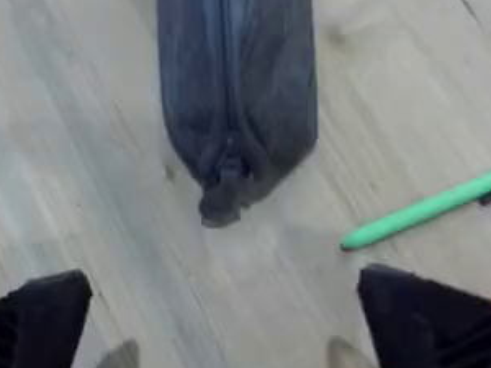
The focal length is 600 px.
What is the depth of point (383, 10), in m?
0.362
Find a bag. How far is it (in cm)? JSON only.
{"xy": [238, 51], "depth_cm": 25.7}
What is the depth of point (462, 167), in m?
0.337
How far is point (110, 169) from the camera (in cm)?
33.0
